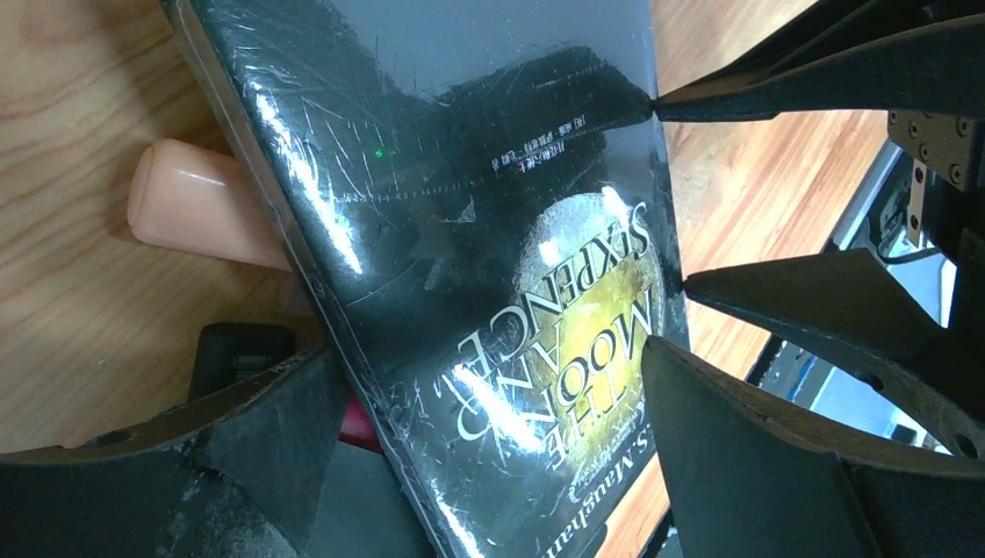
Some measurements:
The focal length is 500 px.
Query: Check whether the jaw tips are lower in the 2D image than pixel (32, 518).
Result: no
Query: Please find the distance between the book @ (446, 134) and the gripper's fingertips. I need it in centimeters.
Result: 6.1
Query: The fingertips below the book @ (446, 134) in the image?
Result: yes
